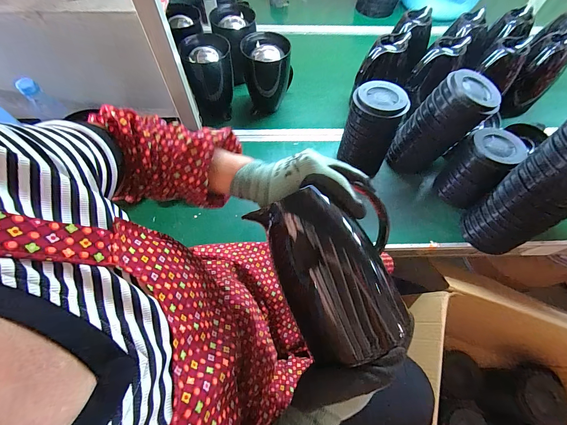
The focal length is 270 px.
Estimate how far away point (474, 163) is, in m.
0.611
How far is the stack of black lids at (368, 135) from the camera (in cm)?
67.8
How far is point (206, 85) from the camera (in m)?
0.704
